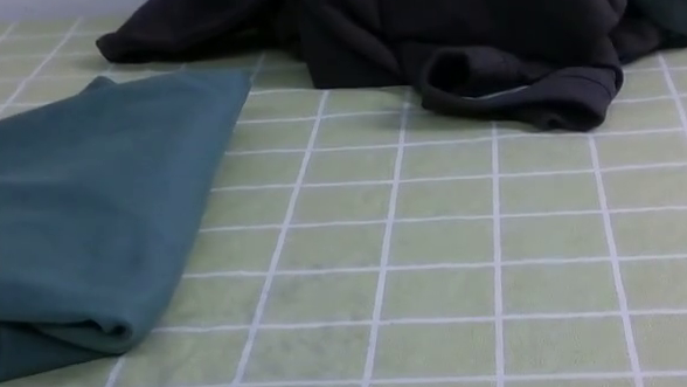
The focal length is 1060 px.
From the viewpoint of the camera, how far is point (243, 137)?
573 mm

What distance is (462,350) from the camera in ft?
1.27

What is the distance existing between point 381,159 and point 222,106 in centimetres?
8.3

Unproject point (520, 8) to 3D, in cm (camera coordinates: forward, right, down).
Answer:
(56.1, 9.3, -9.6)

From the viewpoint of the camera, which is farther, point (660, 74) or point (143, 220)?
point (660, 74)

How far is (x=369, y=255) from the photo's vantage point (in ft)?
1.49

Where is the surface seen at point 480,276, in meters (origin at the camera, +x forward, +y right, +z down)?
(0.430, 0.056, 0.034)

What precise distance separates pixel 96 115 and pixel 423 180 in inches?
6.30

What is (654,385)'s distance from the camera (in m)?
0.36

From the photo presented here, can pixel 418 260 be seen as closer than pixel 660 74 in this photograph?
Yes

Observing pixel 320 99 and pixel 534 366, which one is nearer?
pixel 534 366

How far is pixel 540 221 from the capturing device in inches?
18.23

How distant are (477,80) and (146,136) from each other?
0.555ft

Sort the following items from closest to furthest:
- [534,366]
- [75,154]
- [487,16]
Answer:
[534,366] → [75,154] → [487,16]

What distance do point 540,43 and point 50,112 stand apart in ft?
0.82

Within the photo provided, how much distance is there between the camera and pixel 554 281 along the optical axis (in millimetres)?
420

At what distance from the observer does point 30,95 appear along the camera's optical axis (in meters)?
0.66

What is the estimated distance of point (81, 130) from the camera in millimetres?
518

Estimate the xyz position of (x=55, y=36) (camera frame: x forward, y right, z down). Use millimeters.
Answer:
(755, -195, -105)

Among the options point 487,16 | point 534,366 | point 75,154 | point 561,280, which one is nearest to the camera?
point 534,366

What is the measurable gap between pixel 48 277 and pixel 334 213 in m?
0.14

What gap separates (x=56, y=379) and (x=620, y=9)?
345 millimetres

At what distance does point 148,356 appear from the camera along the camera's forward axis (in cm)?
40.7
